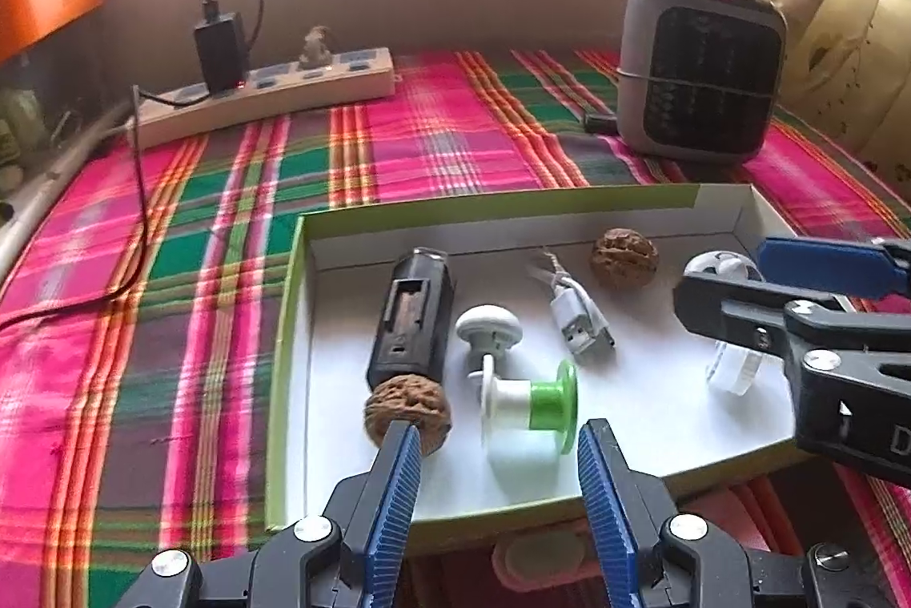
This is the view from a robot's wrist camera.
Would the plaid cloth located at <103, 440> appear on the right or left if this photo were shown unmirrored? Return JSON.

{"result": "left"}

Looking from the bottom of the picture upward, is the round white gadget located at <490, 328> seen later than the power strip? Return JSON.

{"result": "no"}

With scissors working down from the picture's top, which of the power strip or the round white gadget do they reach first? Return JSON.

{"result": "the power strip"}

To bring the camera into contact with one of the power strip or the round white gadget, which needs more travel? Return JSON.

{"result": "the power strip"}

